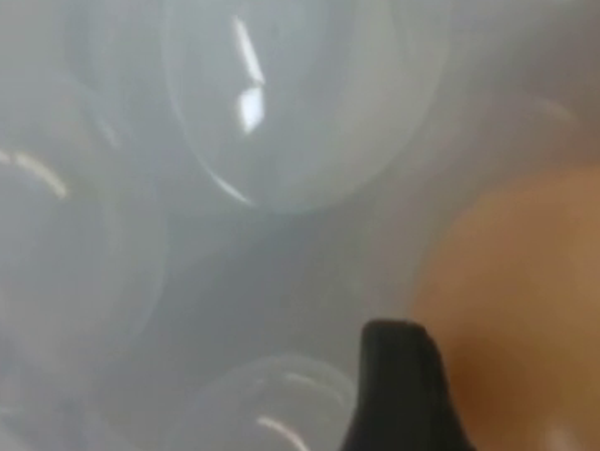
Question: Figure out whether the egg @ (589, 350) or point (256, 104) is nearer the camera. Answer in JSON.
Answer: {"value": "egg @ (589, 350)"}

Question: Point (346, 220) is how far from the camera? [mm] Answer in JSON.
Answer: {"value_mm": 157}

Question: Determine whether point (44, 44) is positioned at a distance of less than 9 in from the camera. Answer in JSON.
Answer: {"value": true}

